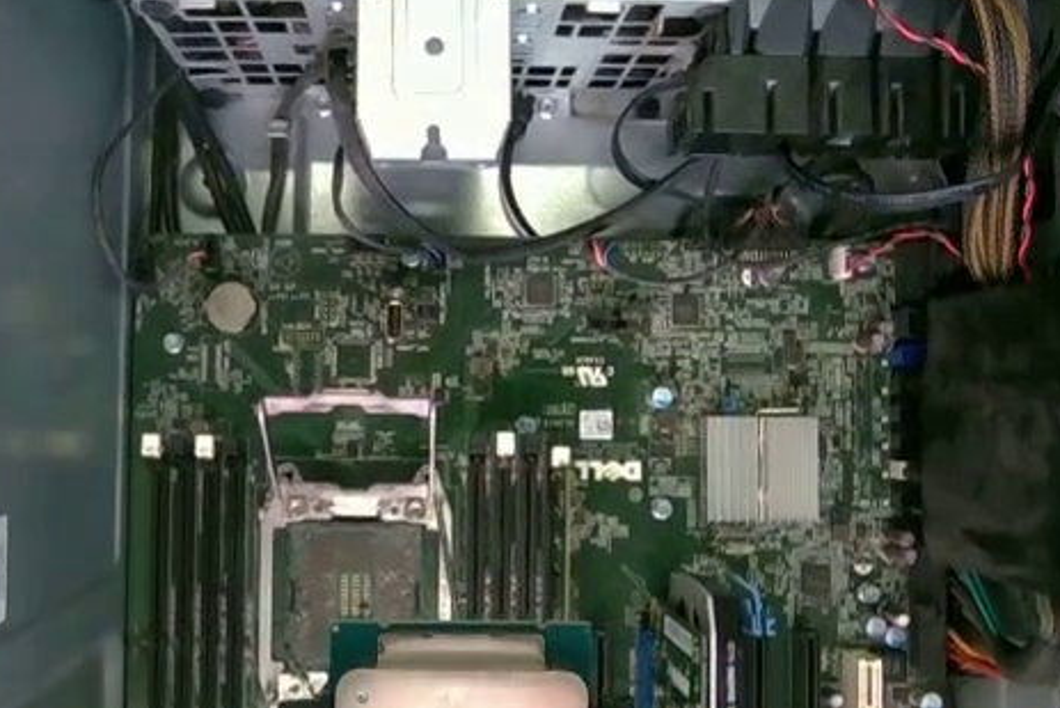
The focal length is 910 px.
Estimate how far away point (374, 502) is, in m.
0.354
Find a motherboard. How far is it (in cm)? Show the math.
Position in the image: (381, 436)
Endpoints: (128, 527), (908, 542)
Size in the image = sqrt((908 - 128)^2 + (542 - 527)^2) = 780 px
True size: about 30.5 cm
Distance = focal length * true size / size in the image = 910 * 30.5 / 780 = 35.6 cm
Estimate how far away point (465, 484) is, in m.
0.356
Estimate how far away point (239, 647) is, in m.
0.357
